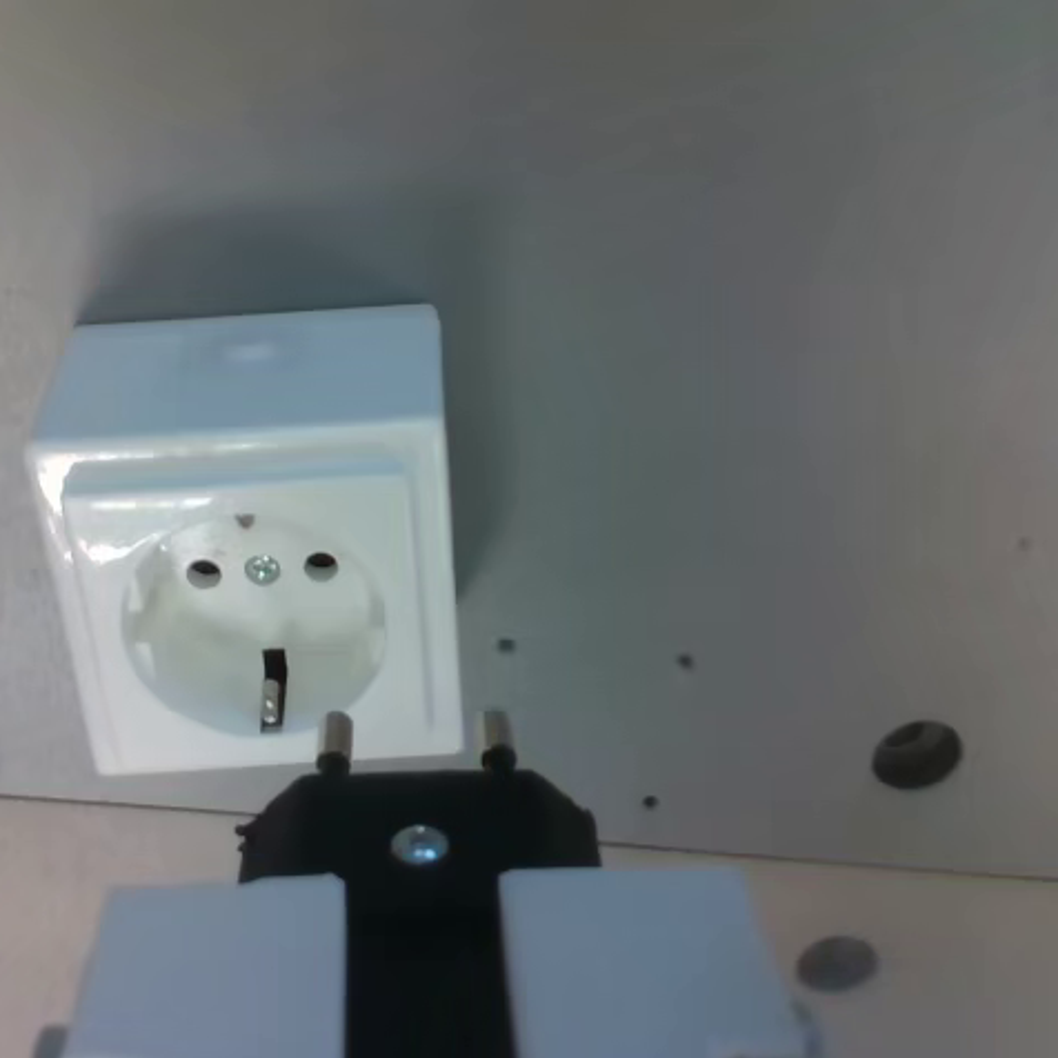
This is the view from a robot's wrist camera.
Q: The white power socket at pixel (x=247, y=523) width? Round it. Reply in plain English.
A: The width of the white power socket at pixel (x=247, y=523) is 0.06 m.
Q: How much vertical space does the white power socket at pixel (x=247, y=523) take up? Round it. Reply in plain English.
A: The white power socket at pixel (x=247, y=523) stands 0.05 m high.
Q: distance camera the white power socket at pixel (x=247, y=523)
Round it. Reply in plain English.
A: Measured from the camera, the white power socket at pixel (x=247, y=523) is 0.20 m away.
